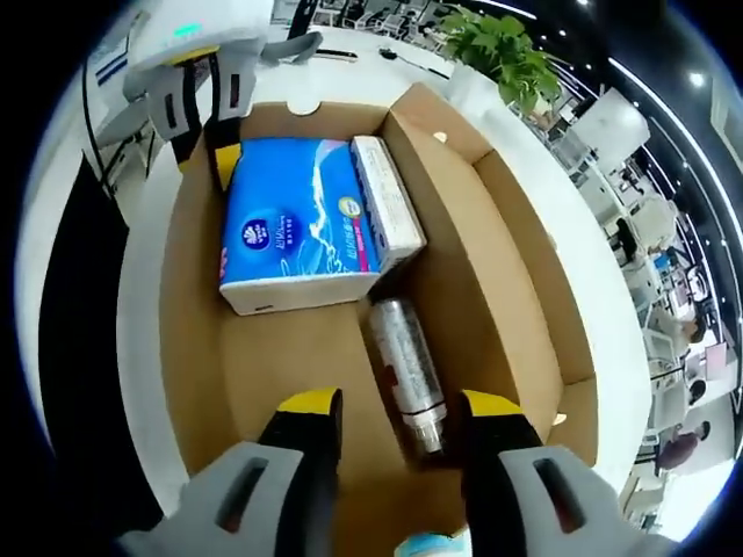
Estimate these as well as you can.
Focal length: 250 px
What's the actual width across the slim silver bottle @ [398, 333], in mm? 31 millimeters.
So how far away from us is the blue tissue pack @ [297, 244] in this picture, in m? 0.129 meters.
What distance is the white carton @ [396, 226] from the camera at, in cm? 15.3 centimeters.
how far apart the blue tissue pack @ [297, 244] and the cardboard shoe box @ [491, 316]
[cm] 11.2 centimeters.
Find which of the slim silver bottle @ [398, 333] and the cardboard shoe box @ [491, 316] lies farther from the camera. The slim silver bottle.
